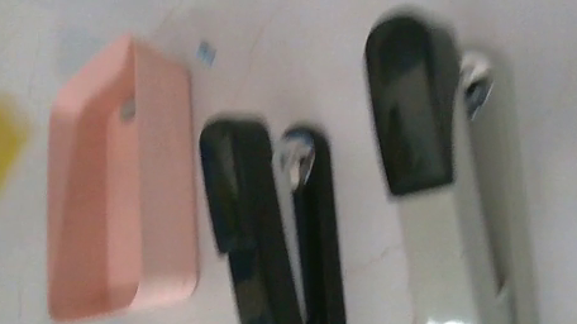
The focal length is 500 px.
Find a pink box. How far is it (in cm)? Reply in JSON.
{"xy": [120, 189], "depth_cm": 39.1}
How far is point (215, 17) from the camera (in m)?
0.34
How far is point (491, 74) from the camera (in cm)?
20.8
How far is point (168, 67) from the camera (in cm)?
33.2
